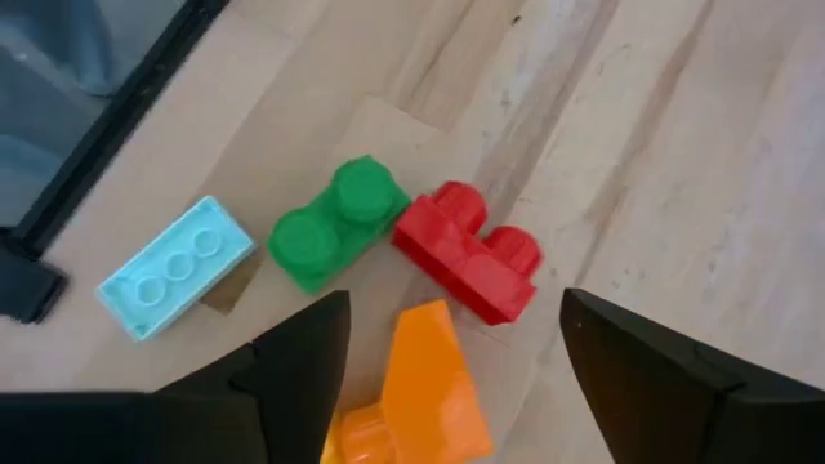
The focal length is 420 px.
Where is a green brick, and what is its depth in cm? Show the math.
Location: (325, 232)
Edges: (284, 268), (391, 175)
Span in the image = sqrt((391 - 284)^2 + (268 - 175)^2) = 142 px
True span ≈ 5.6 cm
Depth = focal length * true span / span in the image = 420 * 5.6 / 142 = 16.6 cm
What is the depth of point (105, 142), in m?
0.206
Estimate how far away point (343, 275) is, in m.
0.199
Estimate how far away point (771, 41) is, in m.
0.230
